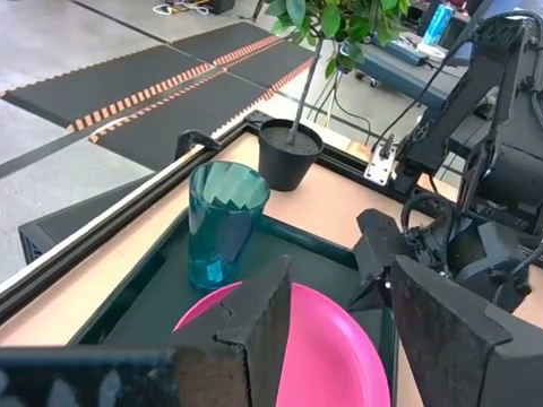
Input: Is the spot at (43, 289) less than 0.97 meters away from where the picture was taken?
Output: Yes
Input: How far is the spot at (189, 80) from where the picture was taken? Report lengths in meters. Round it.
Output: Around 3.17 meters.
